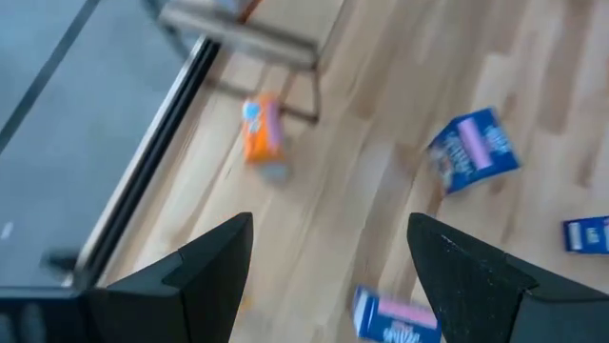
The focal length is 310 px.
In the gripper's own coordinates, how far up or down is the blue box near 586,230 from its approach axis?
135 millimeters down
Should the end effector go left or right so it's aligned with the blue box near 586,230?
Right
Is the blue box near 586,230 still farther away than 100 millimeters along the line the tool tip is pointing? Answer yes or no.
Yes
